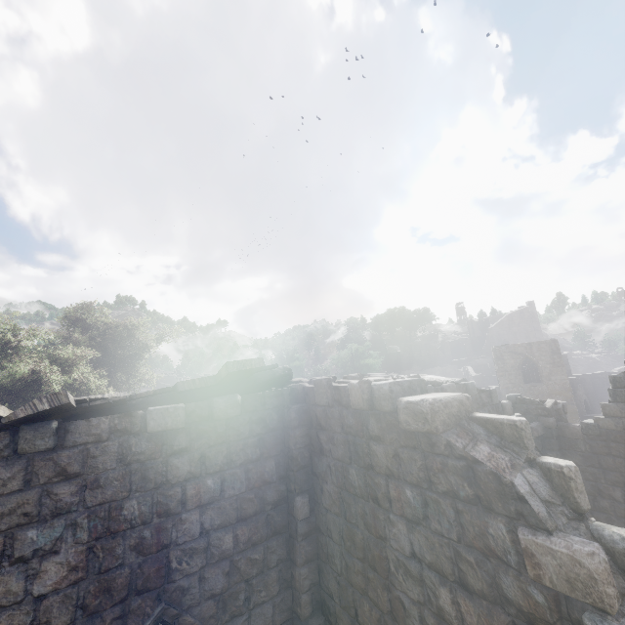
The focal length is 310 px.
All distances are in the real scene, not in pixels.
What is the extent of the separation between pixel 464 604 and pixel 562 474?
5.44 ft

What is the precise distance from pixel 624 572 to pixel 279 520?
4.53 meters

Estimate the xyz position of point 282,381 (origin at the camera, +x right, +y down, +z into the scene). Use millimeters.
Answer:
(-643, 1485, 6742)

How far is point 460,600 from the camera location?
3.13 metres

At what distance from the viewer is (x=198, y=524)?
481cm

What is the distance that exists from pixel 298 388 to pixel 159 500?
281cm

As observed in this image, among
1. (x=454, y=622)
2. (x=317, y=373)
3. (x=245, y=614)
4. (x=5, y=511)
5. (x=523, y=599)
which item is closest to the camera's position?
(x=523, y=599)

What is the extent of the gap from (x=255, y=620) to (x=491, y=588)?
395 cm

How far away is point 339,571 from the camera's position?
189 inches

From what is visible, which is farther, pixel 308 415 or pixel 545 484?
pixel 308 415

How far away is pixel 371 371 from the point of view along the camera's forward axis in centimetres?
6588

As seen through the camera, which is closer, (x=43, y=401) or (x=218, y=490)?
(x=43, y=401)

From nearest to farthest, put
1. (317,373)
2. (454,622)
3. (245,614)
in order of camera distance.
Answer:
(454,622) < (245,614) < (317,373)

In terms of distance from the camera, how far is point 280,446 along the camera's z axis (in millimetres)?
5805

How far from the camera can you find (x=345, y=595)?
15.2 feet

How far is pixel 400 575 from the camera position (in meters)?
3.79

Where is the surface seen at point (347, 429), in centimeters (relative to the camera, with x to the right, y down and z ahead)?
(54, 180, 483)

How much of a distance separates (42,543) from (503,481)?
17.7ft

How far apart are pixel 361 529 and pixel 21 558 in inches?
168

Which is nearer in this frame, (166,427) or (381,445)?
(381,445)

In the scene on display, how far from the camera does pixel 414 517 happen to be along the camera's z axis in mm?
3662

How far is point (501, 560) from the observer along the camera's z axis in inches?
111

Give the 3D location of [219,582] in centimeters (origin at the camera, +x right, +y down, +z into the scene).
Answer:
(-142, 412, 477)
